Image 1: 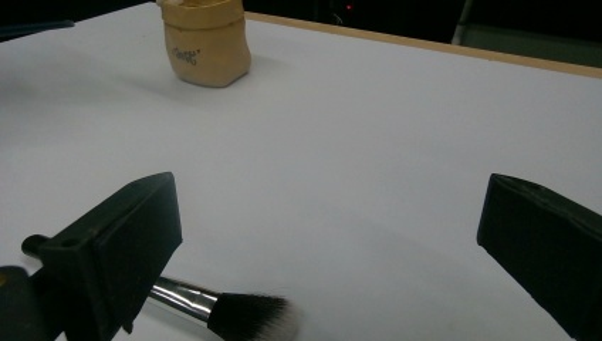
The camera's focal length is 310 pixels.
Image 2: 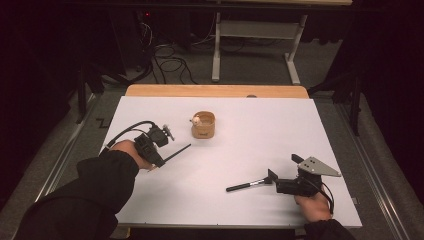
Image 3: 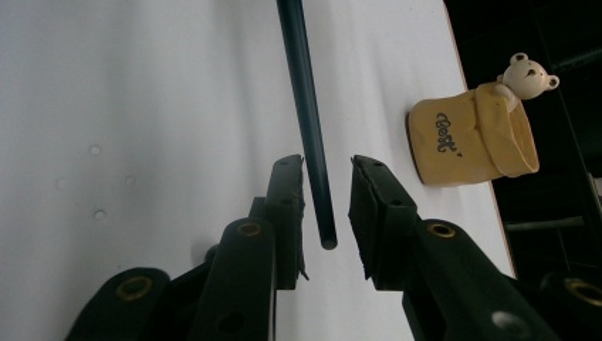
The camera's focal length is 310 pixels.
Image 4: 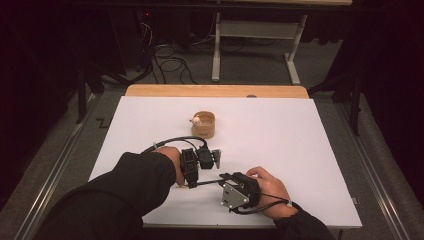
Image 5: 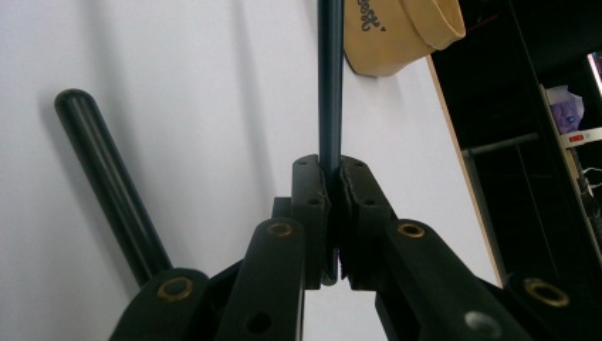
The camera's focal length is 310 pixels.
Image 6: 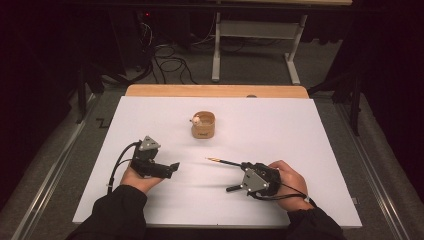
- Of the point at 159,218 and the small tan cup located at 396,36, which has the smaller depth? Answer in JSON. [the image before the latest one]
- {"estimate": "point at 159,218"}
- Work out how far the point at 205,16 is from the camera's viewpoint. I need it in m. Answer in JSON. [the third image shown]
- {"estimate_m": 0.152}
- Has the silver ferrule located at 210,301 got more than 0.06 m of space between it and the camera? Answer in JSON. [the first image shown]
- {"estimate": true}
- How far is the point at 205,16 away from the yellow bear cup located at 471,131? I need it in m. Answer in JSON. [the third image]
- {"estimate_m": 0.199}
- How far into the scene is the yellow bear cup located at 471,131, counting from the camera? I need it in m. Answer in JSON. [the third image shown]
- {"estimate_m": 0.231}
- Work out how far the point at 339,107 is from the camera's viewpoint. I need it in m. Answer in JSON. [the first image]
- {"estimate_m": 0.280}
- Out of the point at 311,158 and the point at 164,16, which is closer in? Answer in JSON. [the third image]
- {"estimate": "point at 311,158"}
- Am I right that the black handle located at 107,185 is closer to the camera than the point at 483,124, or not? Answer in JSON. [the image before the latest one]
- {"estimate": true}
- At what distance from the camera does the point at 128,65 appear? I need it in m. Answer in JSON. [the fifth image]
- {"estimate_m": 0.127}
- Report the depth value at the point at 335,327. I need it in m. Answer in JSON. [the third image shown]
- {"estimate_m": 0.161}
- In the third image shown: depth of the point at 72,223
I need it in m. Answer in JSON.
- {"estimate_m": 0.096}
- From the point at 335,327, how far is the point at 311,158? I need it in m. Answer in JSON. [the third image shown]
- {"estimate_m": 0.114}
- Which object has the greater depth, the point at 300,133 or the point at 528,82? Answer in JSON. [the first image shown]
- {"estimate": "point at 528,82"}
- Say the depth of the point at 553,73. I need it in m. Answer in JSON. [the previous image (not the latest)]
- {"estimate_m": 1.287}
